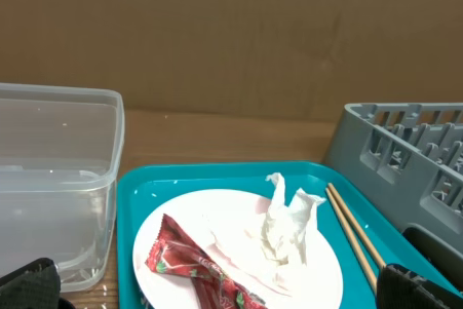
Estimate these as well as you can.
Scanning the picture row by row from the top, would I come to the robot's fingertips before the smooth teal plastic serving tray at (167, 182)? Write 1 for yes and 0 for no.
0
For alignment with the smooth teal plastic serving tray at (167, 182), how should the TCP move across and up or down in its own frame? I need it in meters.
Left by 0.064 meters, down by 0.134 meters
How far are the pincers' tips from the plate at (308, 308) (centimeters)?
21.4 centimeters
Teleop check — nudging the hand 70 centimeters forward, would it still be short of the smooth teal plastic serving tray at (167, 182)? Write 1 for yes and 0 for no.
0
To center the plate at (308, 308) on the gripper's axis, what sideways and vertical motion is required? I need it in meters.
Right by 0.074 meters, down by 0.160 meters
